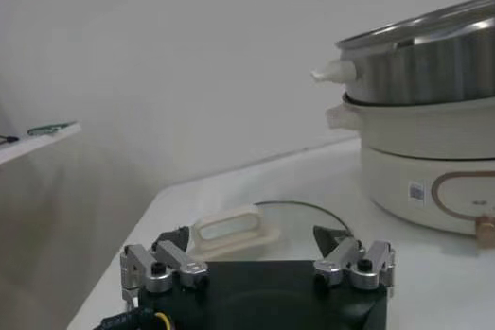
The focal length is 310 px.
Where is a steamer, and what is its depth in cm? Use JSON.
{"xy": [450, 68], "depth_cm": 26.4}
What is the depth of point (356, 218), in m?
0.405
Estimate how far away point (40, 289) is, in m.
0.899
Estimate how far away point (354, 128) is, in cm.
37.9
